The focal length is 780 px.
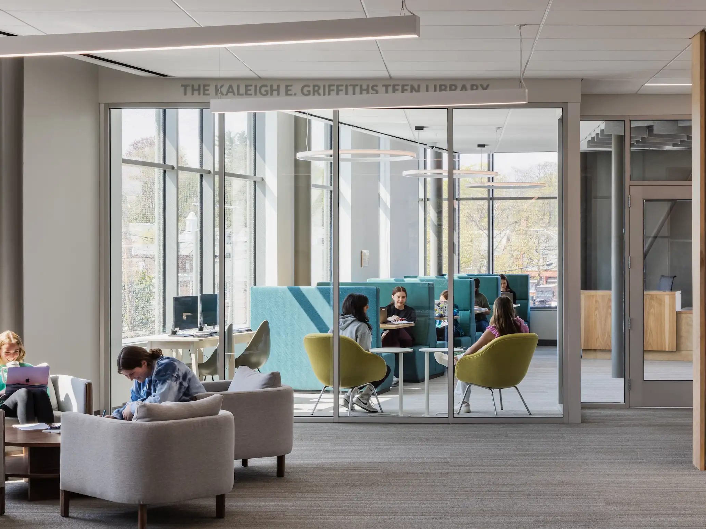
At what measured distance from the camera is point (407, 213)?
7.76 meters

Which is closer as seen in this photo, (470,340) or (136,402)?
(136,402)

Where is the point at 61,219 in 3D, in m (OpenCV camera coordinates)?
(-2.78, -0.43, 7.41)

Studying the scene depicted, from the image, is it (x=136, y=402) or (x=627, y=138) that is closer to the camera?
(x=136, y=402)

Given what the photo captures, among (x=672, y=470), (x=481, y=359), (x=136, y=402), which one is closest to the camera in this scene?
(x=136, y=402)

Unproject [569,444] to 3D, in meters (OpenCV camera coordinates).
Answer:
(1.89, 1.56, 6.87)

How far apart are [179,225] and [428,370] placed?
301 centimetres

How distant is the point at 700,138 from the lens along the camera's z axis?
6020mm

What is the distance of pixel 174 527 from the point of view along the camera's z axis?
185 inches

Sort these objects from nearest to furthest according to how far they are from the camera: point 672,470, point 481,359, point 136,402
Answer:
1. point 136,402
2. point 672,470
3. point 481,359

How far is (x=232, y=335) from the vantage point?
800 cm

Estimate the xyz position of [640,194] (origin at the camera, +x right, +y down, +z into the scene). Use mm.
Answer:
(3135, -767, 8622)

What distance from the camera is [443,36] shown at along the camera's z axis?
6139mm

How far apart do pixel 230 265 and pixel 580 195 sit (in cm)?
360

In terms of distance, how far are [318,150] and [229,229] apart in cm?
121

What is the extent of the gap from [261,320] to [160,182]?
1.95 metres

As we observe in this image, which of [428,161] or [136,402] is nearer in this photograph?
[136,402]

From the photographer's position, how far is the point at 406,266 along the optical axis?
7.73 m

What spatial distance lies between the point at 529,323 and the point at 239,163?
3.31 meters

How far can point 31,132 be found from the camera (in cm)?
709

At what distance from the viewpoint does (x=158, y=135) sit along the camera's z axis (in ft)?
27.5

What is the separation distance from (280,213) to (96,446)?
3672 millimetres

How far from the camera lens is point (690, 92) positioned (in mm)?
8610
